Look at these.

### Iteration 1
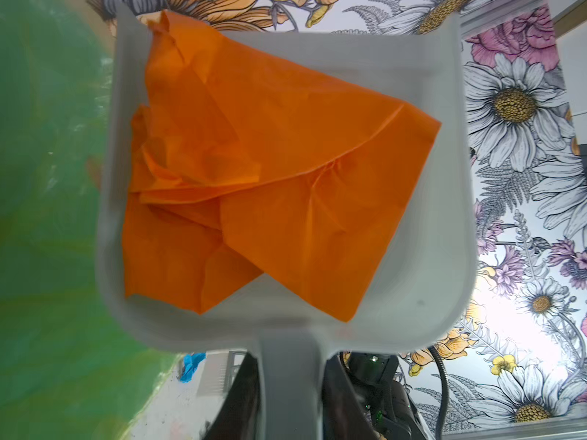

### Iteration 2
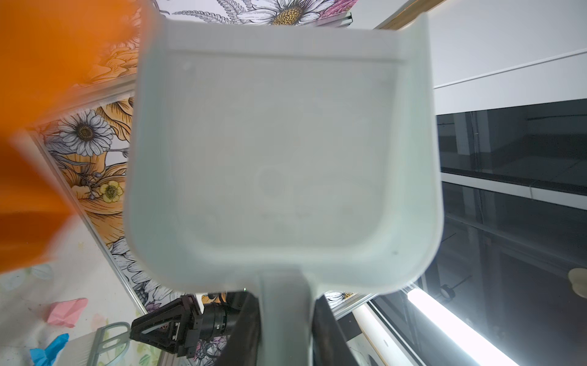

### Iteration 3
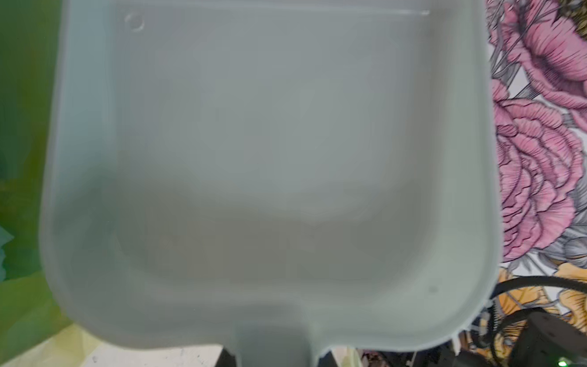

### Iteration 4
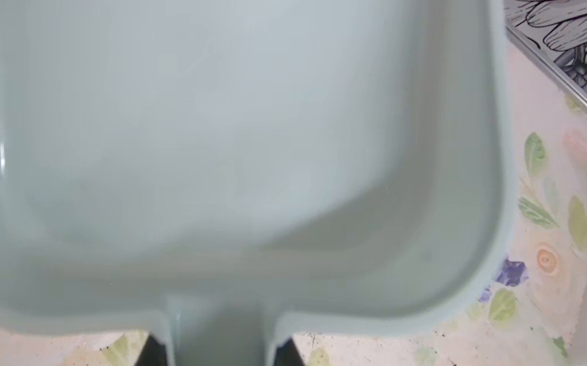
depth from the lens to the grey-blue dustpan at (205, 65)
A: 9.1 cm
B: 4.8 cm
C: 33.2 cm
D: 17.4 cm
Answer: A
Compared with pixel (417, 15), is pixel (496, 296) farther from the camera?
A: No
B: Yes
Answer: B
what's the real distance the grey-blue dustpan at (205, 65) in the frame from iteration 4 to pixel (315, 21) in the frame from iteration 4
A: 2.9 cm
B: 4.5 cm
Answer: A
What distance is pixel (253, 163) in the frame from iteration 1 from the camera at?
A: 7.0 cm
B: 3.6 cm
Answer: A
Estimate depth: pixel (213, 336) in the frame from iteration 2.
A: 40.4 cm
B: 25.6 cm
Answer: A
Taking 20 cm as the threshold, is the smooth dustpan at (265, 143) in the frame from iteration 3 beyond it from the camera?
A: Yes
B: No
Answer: B
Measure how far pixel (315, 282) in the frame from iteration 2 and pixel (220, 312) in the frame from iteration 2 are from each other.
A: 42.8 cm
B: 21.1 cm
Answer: A
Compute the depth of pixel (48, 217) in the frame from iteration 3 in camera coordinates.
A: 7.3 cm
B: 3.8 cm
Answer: A
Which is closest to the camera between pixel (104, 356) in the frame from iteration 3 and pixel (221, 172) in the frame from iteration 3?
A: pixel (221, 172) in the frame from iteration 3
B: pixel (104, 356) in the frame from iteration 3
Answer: A
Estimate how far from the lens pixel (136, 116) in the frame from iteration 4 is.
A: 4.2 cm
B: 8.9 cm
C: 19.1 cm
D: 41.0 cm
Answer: B
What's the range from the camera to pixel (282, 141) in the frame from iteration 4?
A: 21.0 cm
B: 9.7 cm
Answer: B
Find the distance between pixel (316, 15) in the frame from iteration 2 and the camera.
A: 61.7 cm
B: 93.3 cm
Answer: A
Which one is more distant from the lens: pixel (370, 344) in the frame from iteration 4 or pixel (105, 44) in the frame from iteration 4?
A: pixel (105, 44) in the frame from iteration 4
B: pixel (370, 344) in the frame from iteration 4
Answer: B
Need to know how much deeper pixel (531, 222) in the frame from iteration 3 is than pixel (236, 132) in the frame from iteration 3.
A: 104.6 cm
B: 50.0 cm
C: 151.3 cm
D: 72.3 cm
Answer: B
